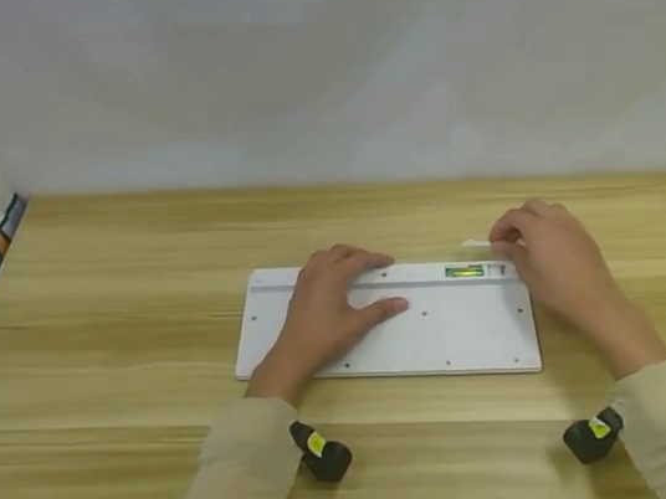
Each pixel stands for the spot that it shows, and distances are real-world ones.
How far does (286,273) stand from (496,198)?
0.798 ft

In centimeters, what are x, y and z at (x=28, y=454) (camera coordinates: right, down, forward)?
(-27.2, 20.3, 61.4)

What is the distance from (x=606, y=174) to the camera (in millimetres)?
663

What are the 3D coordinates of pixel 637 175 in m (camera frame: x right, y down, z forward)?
(0.327, -0.087, 0.655)

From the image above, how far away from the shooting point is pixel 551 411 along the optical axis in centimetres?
55.7

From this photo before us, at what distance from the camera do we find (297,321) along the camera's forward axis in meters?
0.57

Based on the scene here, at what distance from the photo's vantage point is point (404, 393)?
23.07 inches

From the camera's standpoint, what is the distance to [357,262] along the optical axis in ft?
1.99

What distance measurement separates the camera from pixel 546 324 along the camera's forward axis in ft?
1.97

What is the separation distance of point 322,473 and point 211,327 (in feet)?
0.66

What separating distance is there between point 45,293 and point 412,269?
1.242 ft

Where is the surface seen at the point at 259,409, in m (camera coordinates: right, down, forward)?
(-0.054, 0.132, 0.496)

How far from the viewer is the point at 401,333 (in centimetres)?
60.9

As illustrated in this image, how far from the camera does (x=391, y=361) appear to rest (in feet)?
1.97

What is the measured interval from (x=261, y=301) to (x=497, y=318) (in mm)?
231

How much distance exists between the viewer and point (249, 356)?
610 mm
